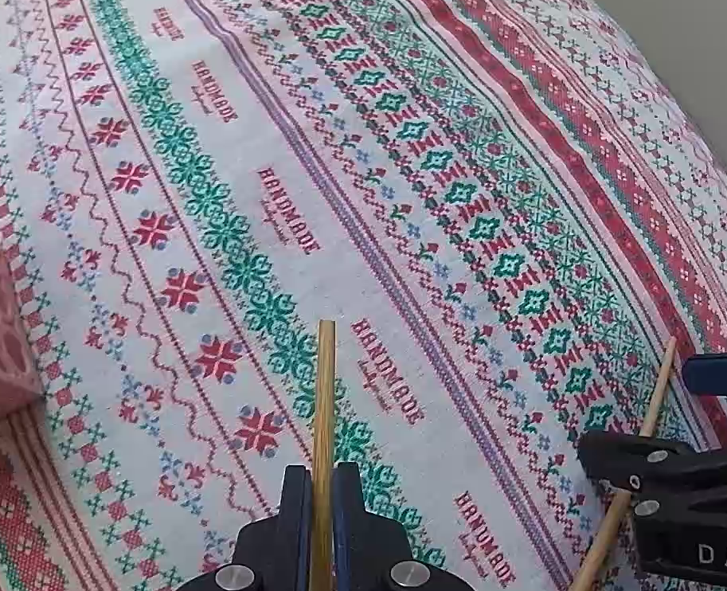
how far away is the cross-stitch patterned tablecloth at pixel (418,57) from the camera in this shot 22.9 centimetres
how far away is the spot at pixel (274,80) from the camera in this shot 20.9 centimetres
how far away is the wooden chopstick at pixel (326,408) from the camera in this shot 13.2 centimetres
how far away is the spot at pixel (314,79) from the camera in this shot 21.2 centimetres
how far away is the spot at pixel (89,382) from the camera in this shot 15.2 centimetres
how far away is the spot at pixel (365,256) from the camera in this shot 18.5 centimetres
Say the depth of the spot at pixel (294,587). 7.0 centimetres
